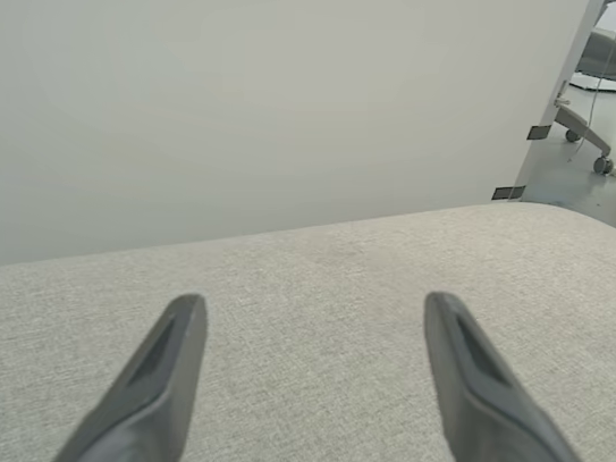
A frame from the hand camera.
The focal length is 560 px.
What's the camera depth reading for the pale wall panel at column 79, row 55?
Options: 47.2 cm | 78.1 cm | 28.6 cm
47.2 cm
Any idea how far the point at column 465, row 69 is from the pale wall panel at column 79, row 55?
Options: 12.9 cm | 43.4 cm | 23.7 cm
43.4 cm
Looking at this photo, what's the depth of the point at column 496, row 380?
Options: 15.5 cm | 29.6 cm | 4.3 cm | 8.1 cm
8.1 cm
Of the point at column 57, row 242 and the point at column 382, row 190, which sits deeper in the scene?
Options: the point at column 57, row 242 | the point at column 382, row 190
the point at column 382, row 190
